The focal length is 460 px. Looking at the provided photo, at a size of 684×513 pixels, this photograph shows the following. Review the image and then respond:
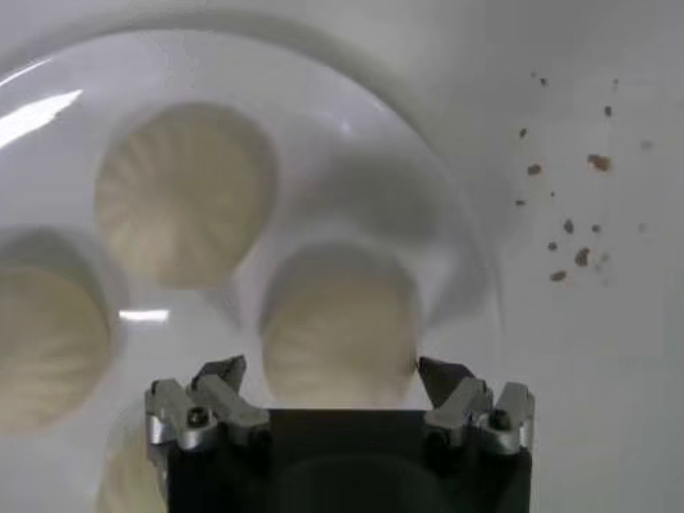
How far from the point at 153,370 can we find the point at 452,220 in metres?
0.179

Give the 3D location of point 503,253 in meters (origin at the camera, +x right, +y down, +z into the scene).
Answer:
(0.093, -0.002, 0.271)

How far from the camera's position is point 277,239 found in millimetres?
245

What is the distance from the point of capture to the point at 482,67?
0.850 ft

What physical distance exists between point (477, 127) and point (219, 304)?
6.84 inches

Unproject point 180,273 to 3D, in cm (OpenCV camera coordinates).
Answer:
(-8.1, 0.9, 22.3)

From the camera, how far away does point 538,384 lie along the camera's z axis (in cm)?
28.3

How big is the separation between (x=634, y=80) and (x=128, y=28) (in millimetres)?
283

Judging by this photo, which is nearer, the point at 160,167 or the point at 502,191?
the point at 160,167

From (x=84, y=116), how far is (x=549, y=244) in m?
0.261

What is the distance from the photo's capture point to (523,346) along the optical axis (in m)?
0.279

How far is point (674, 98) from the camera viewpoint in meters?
0.280

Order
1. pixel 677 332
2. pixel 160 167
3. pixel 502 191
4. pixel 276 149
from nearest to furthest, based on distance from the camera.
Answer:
1. pixel 160 167
2. pixel 276 149
3. pixel 502 191
4. pixel 677 332

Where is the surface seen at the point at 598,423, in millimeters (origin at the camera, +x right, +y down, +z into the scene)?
(159, 103, 292)

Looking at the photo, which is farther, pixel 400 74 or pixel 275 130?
pixel 400 74

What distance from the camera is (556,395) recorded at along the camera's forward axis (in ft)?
0.937

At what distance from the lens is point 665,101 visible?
0.279 meters

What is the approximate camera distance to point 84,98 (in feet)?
0.688

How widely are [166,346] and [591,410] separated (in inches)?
10.16

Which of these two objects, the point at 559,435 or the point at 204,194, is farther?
the point at 559,435

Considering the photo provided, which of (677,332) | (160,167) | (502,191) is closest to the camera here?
(160,167)

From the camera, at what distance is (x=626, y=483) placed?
0.982 feet

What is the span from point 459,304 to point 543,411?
0.096 meters
